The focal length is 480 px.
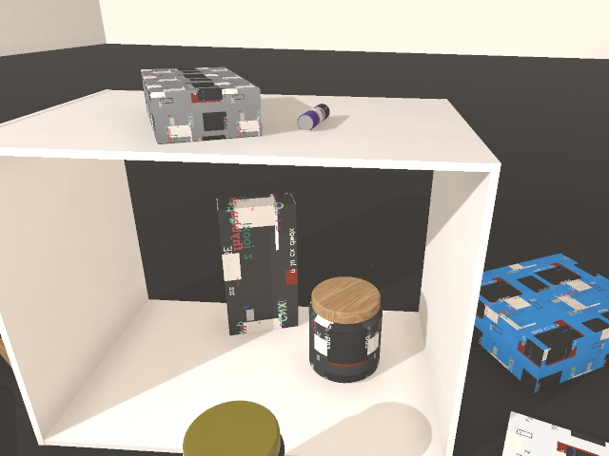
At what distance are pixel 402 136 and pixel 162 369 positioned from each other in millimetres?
391

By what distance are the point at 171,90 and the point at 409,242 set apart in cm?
60.7

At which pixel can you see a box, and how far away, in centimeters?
(201, 104), 36.2 centimeters

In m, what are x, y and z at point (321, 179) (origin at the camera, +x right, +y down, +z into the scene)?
(0.043, -0.122, 1.199)

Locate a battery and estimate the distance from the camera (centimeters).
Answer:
(313, 117), 39.7 centimeters

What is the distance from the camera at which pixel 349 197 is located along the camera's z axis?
1085 millimetres

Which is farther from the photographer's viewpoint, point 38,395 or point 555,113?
point 555,113

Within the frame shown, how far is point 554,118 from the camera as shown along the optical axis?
184.7cm

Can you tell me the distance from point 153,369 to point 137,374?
0.059 feet

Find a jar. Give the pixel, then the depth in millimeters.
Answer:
[344,329], 506 millimeters

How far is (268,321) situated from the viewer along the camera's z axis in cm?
62.9

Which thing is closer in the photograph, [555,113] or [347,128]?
[347,128]

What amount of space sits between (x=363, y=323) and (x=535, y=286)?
10.49 inches

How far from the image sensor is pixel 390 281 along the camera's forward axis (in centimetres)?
75.2

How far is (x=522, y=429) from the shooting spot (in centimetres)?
46.3

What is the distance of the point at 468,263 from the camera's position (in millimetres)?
375

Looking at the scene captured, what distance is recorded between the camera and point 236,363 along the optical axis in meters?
0.579

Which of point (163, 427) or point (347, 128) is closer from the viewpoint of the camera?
point (347, 128)

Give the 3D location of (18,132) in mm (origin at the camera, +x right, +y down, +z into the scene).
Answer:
(-226, -76, 397)

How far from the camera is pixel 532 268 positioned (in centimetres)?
66.1
